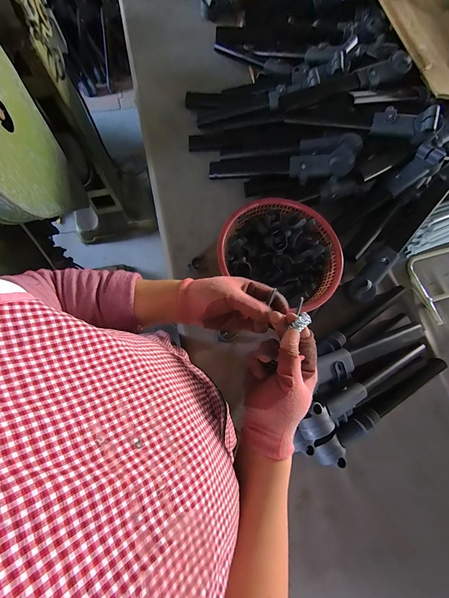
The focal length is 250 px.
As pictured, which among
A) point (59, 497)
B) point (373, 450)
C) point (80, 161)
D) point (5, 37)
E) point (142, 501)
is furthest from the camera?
point (80, 161)

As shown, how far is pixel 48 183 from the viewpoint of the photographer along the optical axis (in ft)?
2.198

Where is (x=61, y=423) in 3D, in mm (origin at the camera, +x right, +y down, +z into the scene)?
(-109, 83, 168)

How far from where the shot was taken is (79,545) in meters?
0.139

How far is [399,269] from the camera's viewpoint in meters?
0.745

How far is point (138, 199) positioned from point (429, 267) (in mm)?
1399

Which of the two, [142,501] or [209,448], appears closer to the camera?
[142,501]

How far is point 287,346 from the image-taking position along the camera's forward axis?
282 mm

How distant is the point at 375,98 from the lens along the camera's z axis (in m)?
0.689

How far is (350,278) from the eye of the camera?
690 mm

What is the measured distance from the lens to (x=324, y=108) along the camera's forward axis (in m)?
0.715

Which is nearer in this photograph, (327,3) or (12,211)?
(12,211)

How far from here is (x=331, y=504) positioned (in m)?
0.573

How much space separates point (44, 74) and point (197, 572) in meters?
1.162

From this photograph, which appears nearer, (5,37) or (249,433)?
(249,433)

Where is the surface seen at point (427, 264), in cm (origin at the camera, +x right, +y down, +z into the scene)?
(60.0, -10.3, 74.9)

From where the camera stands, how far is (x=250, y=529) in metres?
0.250

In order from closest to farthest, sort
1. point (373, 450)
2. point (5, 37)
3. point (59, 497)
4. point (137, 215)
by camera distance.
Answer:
point (59, 497) < point (373, 450) < point (5, 37) < point (137, 215)

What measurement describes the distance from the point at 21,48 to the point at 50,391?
38.66 inches

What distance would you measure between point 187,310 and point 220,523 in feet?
0.715

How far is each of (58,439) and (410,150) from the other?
36.85 inches

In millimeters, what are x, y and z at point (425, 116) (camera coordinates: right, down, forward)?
(508, -463, 641)

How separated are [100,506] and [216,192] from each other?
0.766 m
